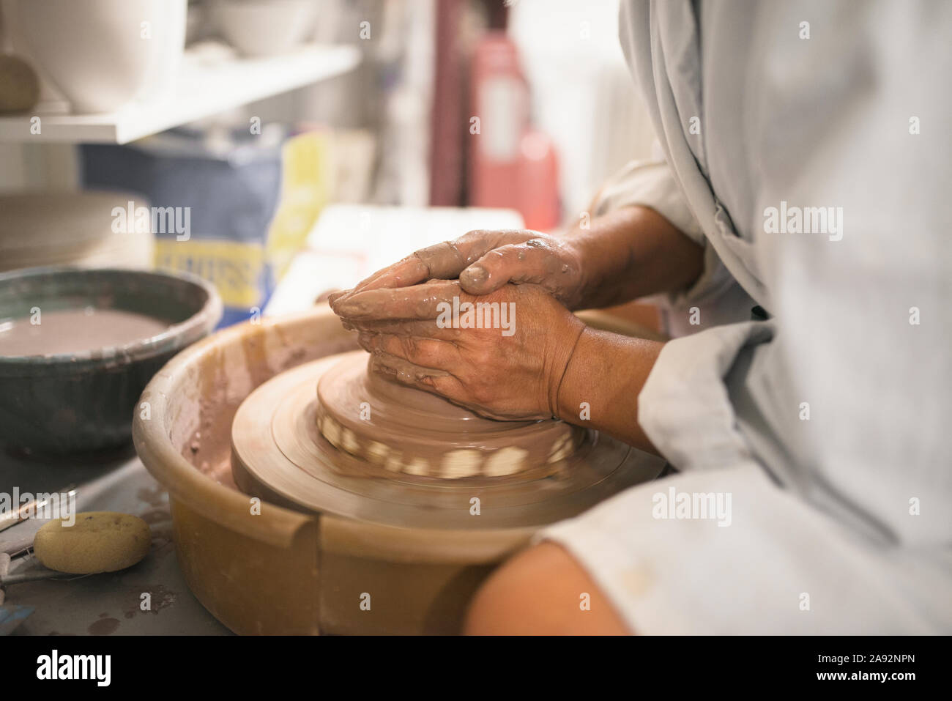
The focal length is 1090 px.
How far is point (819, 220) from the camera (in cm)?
65.3
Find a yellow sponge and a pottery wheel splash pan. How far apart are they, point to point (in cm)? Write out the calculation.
Yellow sponge: pixel (92, 543), depth ≈ 80.0 cm
Pottery wheel splash pan: pixel (348, 484), depth ≈ 82.0 cm
Offset across the image ≈ 18.9 cm
Depth offset = 82.0 − 80.0 = 2.0 cm
Total distance = √(offset across the image² + depth offset²) = √(18.9² + 2.0²) = 19.0 cm
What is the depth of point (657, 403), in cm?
69.6
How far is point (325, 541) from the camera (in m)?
0.681
